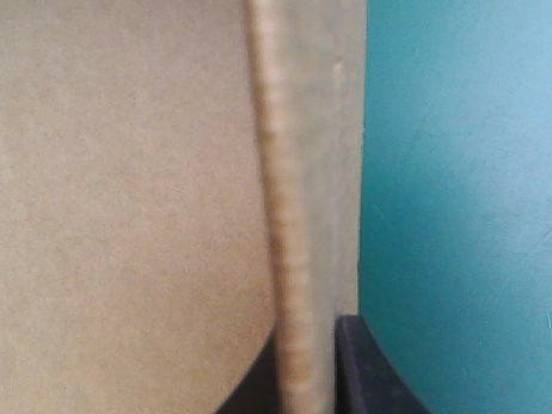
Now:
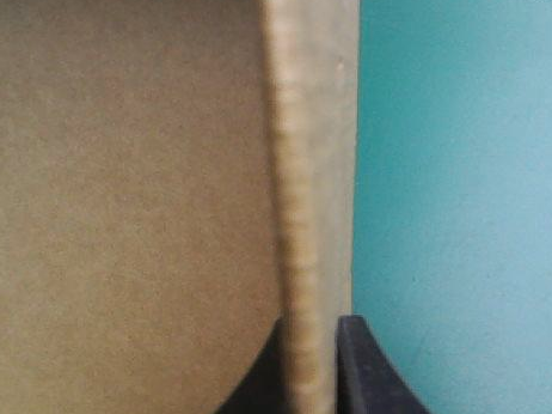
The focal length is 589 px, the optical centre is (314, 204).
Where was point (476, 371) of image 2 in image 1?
[481, 144]
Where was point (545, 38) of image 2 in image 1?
out of view
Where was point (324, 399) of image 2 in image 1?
moved
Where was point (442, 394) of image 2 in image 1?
[441, 172]
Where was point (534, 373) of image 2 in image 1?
[550, 141]
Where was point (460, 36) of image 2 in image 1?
out of view
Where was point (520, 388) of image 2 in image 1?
[532, 158]
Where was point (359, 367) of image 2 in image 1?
on the gripper
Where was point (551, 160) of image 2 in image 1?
out of view
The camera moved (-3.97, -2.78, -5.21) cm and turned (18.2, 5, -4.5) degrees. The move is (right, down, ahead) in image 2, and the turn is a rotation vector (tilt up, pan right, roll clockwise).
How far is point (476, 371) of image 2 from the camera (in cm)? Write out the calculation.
Same point in image 1: (481, 144)
Lens distortion: small
With the camera's turn undone = (481, 144) rotated by (-18.2, -5, 4.5) degrees = (426, 344)
Parallax in x = 426 − 476 = -50 px
Pixels from centre = 426 − 314 = 112 px
Depth = (focal length × move right − pixels from centre × move ahead) / parallax = (589 × (-3.97) − 112 × (-5.21)) / (-50) = (-2338.33 − (-583.52)) / (-50) = -1754.81 / (-50) = 35.1 cm
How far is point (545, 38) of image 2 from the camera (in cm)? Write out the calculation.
Same point in image 1: out of view, so can't triangulate
Estimated depth ≈ 44.7 cm
